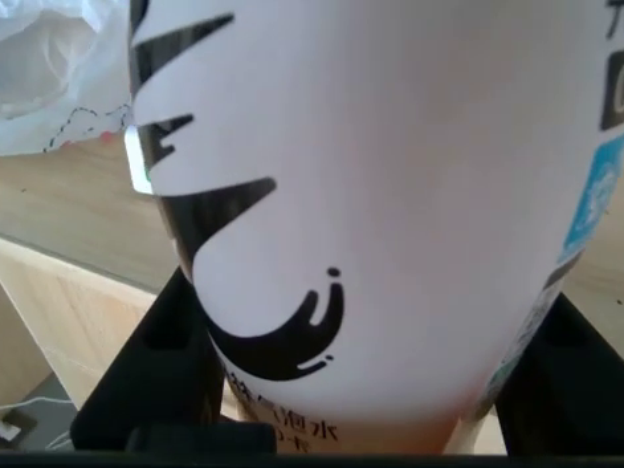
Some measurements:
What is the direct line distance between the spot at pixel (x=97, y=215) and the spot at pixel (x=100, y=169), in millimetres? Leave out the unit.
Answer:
82
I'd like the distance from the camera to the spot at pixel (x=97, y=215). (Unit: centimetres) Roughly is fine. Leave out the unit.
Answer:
34
